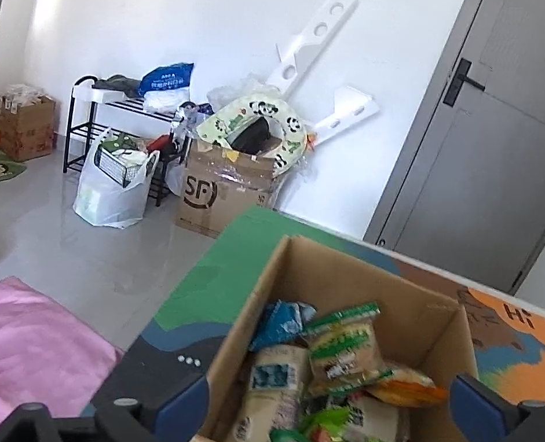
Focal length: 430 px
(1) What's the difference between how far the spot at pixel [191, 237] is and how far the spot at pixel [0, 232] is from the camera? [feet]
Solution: ~1 ft
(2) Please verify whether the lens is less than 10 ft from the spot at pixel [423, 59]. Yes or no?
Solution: yes
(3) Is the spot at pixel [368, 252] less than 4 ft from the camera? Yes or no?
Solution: yes
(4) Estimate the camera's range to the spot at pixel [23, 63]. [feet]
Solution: ~7 ft
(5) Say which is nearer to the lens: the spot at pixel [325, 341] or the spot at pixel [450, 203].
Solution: the spot at pixel [325, 341]
